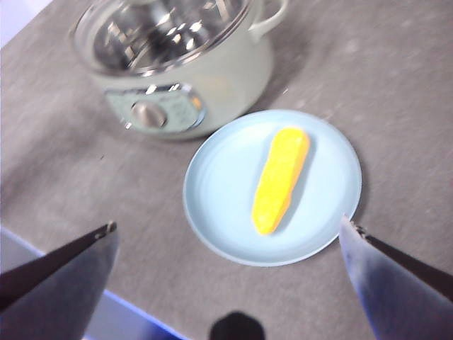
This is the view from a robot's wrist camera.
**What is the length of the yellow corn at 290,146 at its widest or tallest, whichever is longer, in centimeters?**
12.6 centimeters

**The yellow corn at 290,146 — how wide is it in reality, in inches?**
1.5 inches

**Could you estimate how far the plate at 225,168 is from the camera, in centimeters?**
40.8 centimeters

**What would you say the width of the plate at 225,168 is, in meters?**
0.200 meters

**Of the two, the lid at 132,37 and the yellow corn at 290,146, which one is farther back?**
The lid

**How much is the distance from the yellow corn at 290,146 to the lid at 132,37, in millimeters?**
299 millimeters

